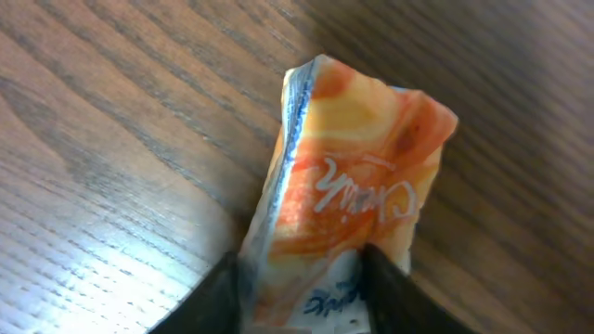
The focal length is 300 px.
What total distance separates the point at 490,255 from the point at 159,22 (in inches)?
6.05

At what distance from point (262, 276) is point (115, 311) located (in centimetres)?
5.9

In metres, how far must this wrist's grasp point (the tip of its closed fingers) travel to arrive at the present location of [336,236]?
0.025

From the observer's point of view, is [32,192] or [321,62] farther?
[32,192]

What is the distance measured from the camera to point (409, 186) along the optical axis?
87 mm

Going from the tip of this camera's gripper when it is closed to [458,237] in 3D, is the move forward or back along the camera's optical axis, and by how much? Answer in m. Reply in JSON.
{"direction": "forward", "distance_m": 0.024}

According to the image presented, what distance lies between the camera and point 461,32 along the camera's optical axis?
121 millimetres

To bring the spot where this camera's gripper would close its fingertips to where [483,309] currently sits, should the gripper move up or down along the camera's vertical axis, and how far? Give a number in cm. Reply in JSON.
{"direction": "down", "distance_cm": 2.2}

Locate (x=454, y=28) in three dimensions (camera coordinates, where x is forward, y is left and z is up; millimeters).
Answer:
(121, -65, 56)

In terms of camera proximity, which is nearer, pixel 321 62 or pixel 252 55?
pixel 321 62

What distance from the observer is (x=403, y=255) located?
3.61 inches

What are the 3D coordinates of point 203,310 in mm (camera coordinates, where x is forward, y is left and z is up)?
(62, 19, -30)

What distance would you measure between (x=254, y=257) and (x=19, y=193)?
82mm

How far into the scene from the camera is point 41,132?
98 millimetres

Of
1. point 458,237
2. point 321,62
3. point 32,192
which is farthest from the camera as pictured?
point 458,237

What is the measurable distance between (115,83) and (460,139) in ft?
0.426

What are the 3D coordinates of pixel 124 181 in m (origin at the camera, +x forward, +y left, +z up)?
(0.101, 0.057, -0.005)

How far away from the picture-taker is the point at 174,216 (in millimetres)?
103

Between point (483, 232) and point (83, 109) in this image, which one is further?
point (483, 232)

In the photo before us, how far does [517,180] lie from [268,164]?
103mm

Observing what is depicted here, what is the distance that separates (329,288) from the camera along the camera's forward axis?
0.268 ft

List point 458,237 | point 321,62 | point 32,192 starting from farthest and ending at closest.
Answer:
point 458,237 → point 32,192 → point 321,62

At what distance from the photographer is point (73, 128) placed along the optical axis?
99mm

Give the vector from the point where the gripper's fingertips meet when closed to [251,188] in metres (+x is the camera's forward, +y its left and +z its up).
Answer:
(0.012, 0.015, 0.027)

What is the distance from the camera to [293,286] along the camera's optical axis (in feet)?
0.261

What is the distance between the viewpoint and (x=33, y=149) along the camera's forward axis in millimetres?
97

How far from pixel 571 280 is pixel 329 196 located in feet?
0.407
